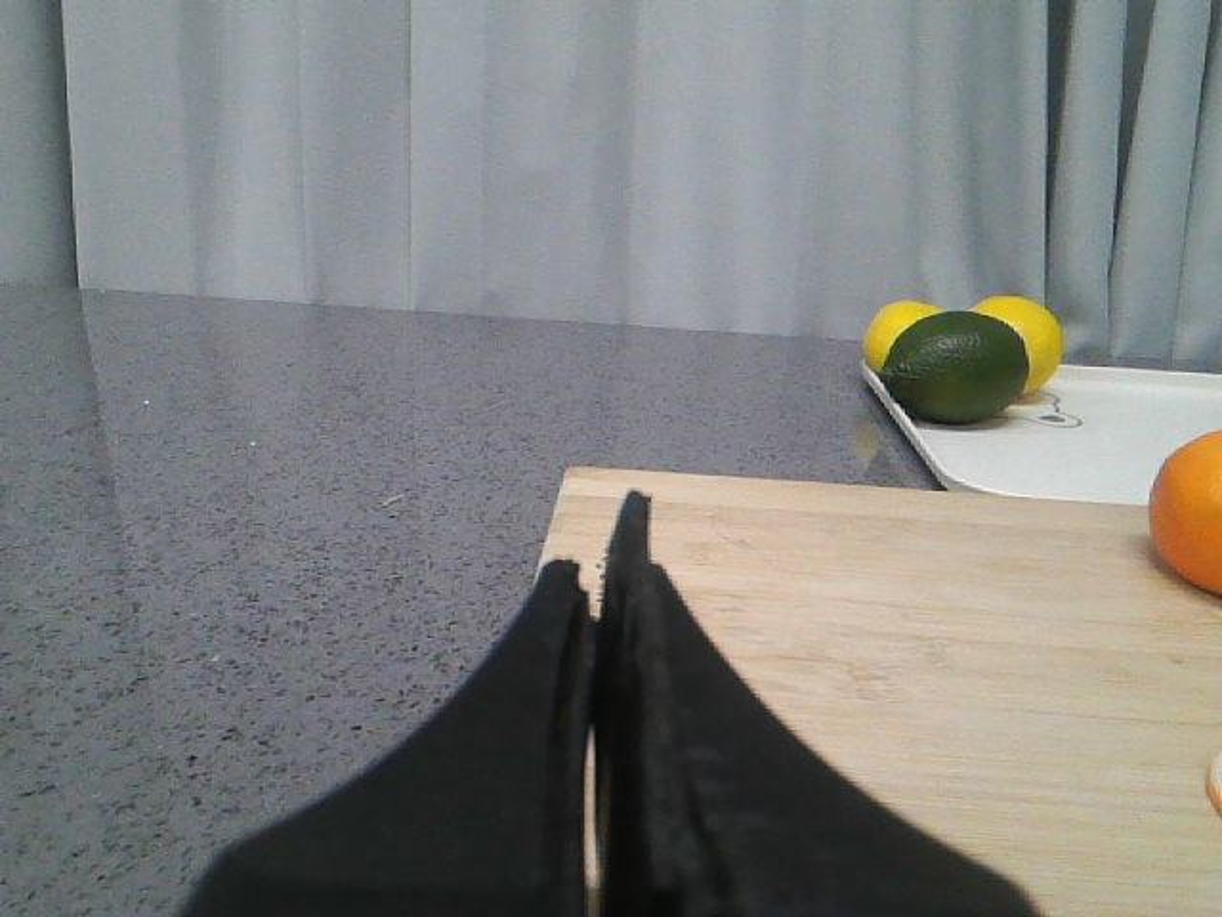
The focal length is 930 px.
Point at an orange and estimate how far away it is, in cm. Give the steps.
Position in the image: (1186, 495)
Endpoints: (1185, 446), (1185, 577)
Apparent size = 577 − 446 = 131 px
Actual size ≈ 4.8 cm
Depth = focal length × actual size / apparent size = 930 × 4.8 / 131 = 34.1 cm
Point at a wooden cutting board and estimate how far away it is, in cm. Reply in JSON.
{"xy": [995, 660], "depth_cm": 28.9}
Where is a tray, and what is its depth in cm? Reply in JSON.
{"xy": [1093, 438], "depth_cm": 55.1}
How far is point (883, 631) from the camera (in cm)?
30.1
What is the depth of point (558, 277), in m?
0.786
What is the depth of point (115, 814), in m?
0.231
